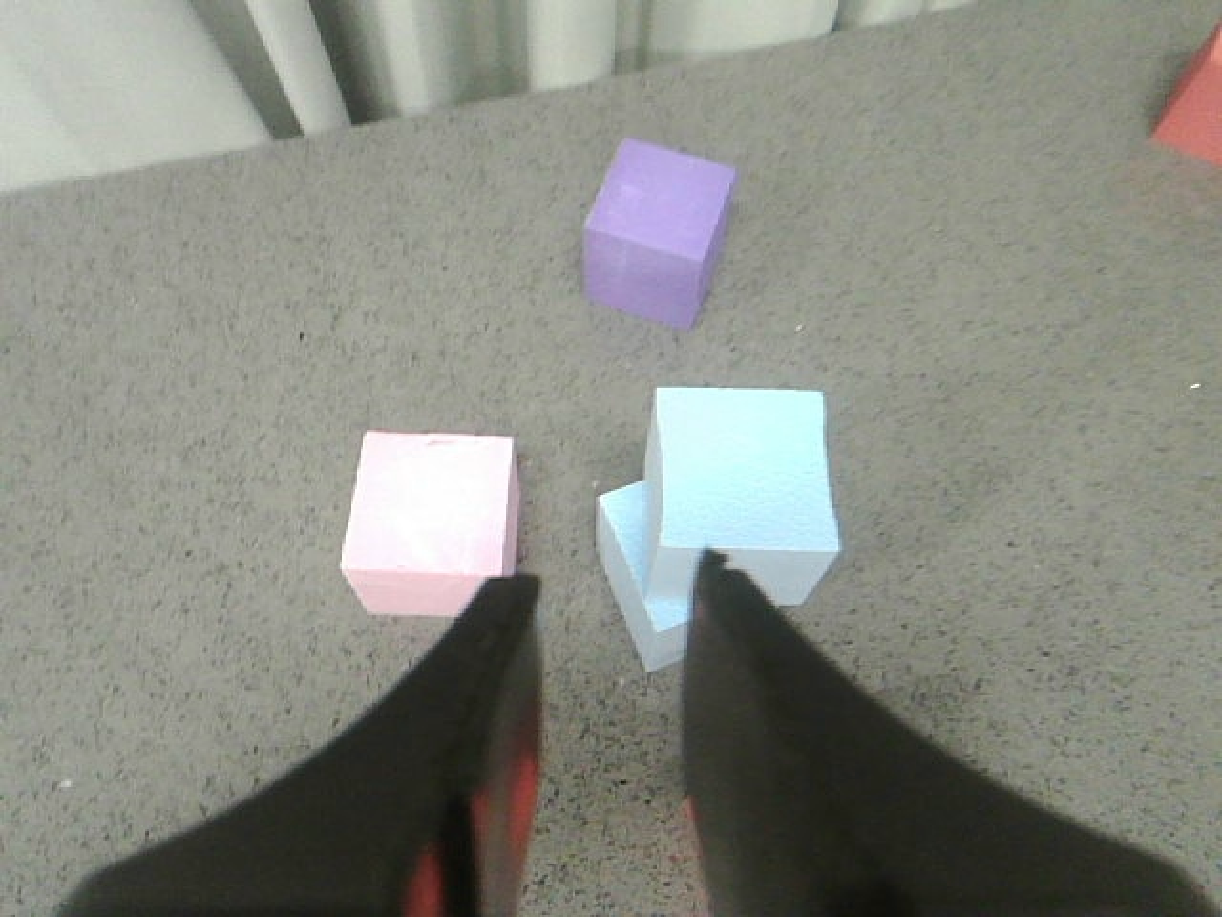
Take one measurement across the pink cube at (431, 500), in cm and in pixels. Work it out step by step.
Actual size ~ 7.7 cm
Edge pixels: (426, 614), (434, 434)
Apparent size = sqrt((434 - 426)**2 + (614 - 434)**2) = 180 px
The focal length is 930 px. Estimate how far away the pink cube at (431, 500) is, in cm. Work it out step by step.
Depth = focal length * actual size / apparent size = 930 * 7.7 / 180 = 39.8 cm
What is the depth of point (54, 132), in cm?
49.7
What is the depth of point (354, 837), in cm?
6.3
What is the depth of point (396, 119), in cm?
55.4
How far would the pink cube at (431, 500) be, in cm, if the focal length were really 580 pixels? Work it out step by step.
Depth = focal length * actual size / apparent size = 580 * 7.7 / 180 = 24.8 cm
